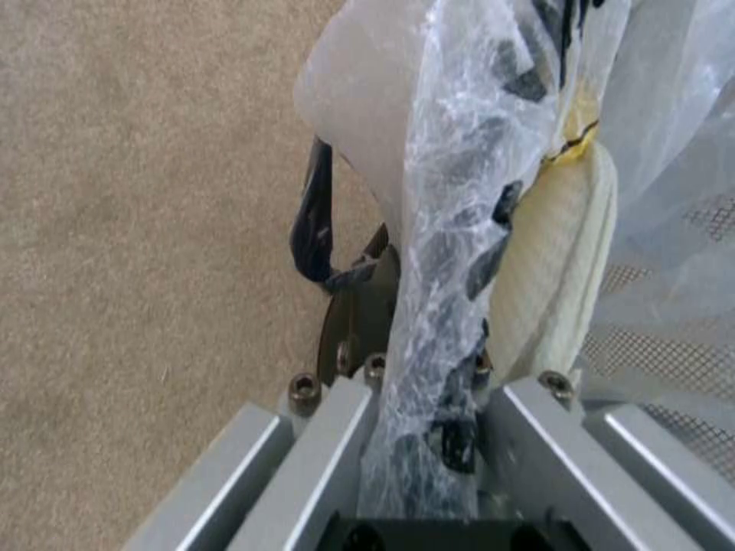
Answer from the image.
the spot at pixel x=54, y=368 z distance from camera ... 286 millimetres.
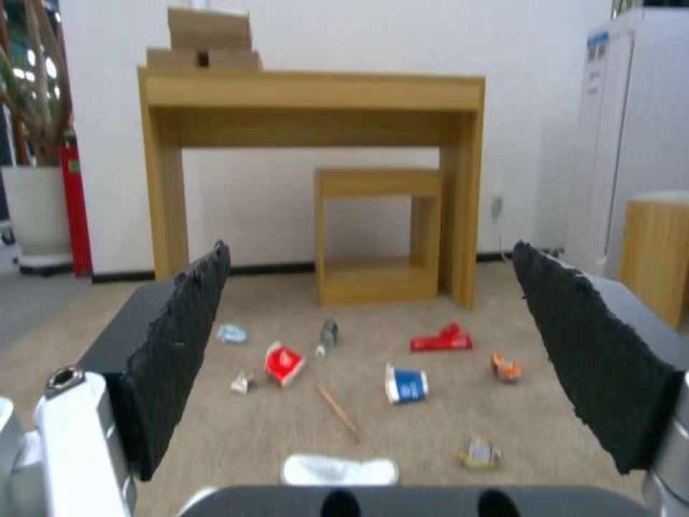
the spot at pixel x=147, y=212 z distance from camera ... 1877 millimetres.
